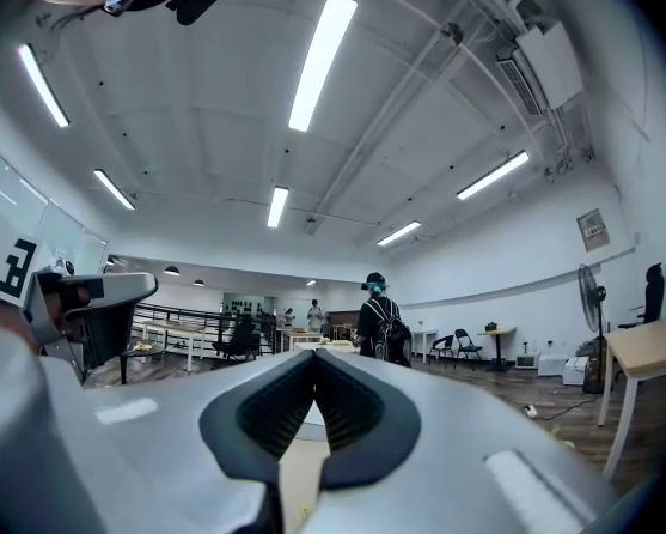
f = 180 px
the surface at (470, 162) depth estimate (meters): 2.45
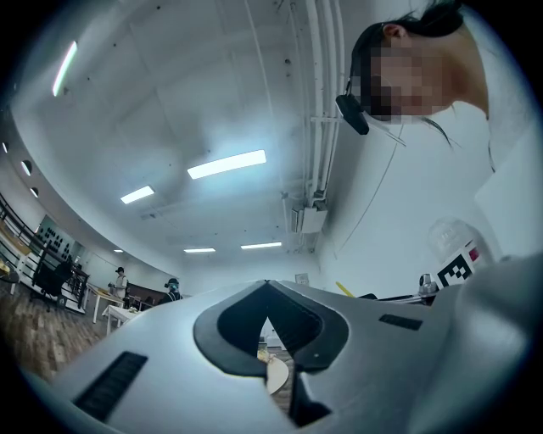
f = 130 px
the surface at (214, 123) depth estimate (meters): 1.90
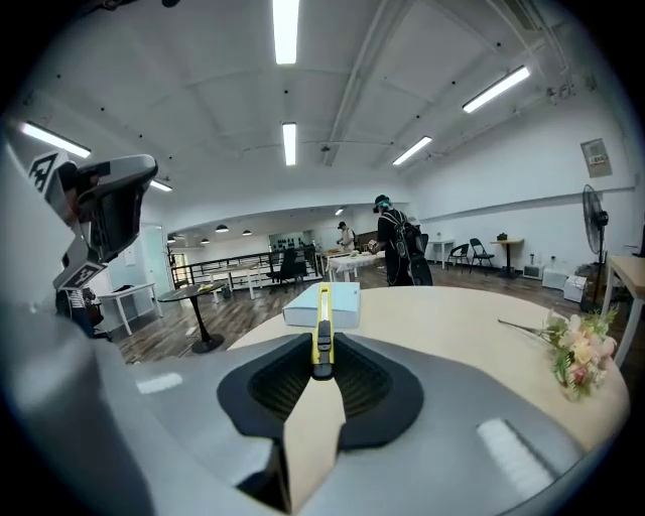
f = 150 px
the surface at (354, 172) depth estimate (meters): 4.45
